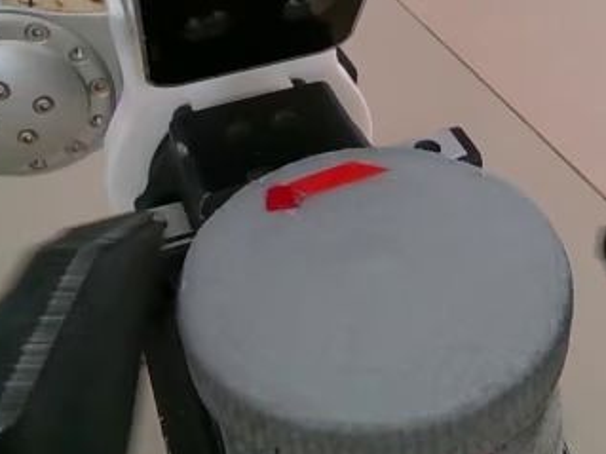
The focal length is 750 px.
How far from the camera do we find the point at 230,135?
0.149 meters

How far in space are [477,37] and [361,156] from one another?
0.459 metres

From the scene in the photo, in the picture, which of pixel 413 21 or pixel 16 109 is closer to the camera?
pixel 16 109

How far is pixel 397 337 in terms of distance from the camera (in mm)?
83

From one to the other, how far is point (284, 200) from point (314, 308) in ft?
0.072

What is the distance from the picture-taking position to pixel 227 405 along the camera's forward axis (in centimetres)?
8.3

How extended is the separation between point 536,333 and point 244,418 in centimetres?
3.3

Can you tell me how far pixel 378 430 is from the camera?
0.076 m

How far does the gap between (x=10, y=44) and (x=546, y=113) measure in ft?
1.153

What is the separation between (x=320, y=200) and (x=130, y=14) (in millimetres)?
47

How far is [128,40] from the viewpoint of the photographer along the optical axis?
14.1cm

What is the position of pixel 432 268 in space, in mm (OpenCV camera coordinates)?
(16, 5, 90)

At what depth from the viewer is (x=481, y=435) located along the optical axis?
79mm

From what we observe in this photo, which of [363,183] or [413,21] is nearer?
[363,183]

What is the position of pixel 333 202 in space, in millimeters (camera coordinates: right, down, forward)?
(4, -3, 102)

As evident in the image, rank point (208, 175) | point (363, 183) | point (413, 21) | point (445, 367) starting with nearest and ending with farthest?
point (445, 367), point (363, 183), point (208, 175), point (413, 21)

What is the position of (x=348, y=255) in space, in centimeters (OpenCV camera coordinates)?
(0.6, 0.3, 9.3)

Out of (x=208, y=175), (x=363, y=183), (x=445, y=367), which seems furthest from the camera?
(x=208, y=175)

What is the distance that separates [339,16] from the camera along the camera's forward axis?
0.444 ft

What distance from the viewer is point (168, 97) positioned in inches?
6.05

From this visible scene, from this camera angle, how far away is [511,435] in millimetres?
83

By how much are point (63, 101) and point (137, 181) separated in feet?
0.216

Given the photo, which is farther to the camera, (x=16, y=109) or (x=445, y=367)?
(x=16, y=109)
